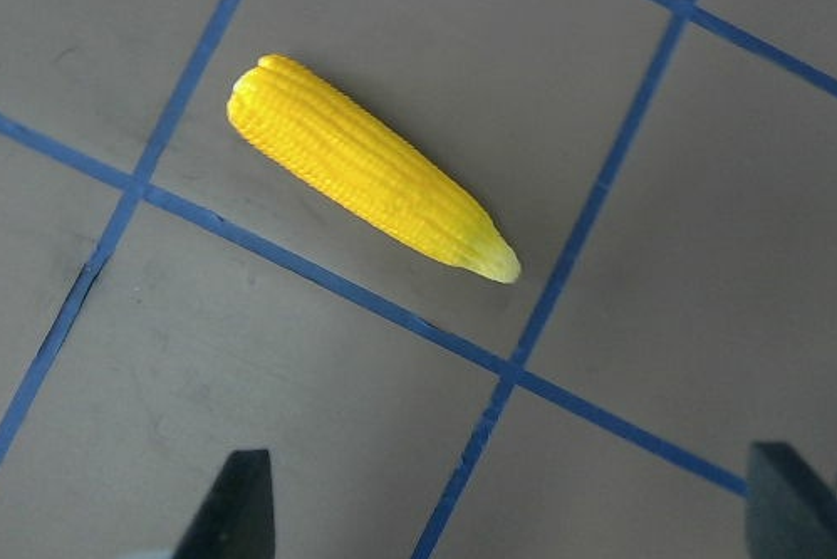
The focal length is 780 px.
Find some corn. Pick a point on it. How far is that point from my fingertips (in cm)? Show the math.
Where the fingertips would meet: at (502, 464), depth: about 16.0 cm
Corn: at (287, 111), depth: about 40.7 cm
Forward = object depth - fingertip depth = 40.7 - 16.0 = 24.7 cm
Right of the fingertips: about -9.4 cm
Down from the fingertips: about -9.5 cm
Total distance = sqrt(forward^2 + right^2 + down^2) = sqrt(24.7^2 + (-9.4)^2 + (-9.5)^2) = 28.1 cm
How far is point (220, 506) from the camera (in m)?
0.124
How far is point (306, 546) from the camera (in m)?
0.445
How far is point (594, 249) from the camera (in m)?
0.460
